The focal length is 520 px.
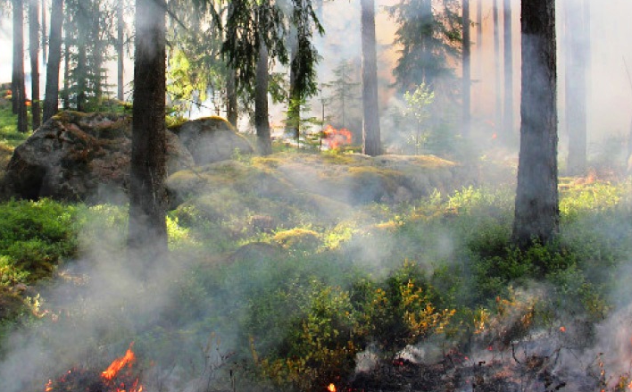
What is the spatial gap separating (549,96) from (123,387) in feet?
22.7

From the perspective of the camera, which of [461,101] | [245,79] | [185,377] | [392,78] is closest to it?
[185,377]

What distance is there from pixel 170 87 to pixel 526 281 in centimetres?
739

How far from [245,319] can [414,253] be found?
2.95 meters

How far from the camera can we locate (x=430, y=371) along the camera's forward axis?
5.53 m

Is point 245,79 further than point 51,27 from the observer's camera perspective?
No

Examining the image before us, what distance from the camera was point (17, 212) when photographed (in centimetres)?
1005

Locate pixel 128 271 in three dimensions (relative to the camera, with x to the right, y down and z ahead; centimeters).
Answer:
(-279, 112, 761)

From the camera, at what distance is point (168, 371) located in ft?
18.1

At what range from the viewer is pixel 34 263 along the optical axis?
7960 mm

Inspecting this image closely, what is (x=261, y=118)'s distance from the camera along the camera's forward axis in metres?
15.8

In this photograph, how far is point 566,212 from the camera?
31.5ft

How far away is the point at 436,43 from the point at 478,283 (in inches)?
830

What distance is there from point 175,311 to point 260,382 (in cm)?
196

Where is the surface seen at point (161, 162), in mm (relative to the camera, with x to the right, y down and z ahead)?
(-2318, -508, 7636)

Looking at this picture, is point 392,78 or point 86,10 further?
point 392,78

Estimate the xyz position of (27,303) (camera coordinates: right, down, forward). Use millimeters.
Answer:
(-3780, 1402, 6641)

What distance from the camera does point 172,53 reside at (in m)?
9.82

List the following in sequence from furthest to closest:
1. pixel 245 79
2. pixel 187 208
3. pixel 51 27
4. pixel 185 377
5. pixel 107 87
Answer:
pixel 107 87
pixel 51 27
pixel 187 208
pixel 245 79
pixel 185 377

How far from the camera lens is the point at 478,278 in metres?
7.28

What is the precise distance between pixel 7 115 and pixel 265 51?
685 inches

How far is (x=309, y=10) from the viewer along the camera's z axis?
7.98 meters

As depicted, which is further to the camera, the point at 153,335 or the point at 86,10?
the point at 86,10
